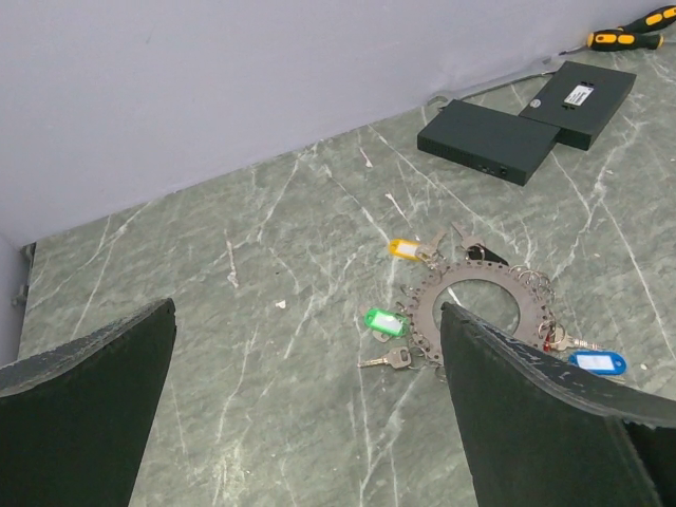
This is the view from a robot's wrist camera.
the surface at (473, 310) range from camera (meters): 0.482
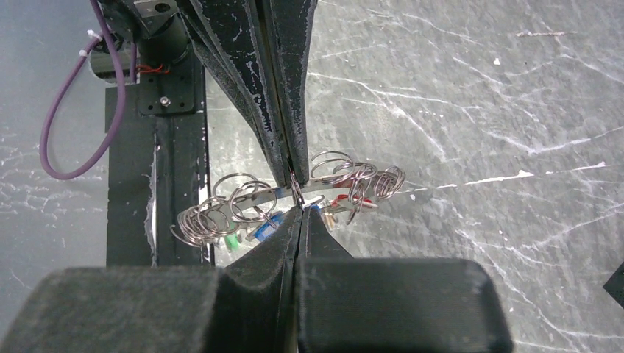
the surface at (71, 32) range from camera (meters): 0.442
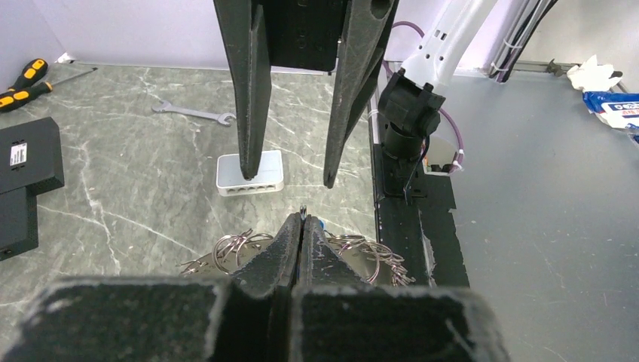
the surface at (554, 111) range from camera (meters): 0.667
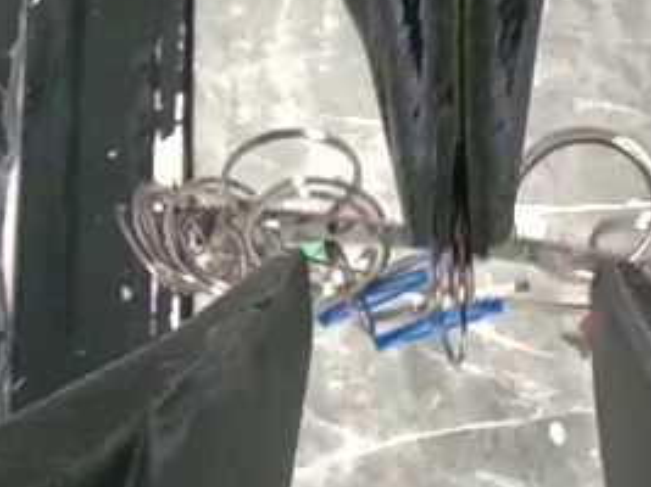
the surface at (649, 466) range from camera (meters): 0.098
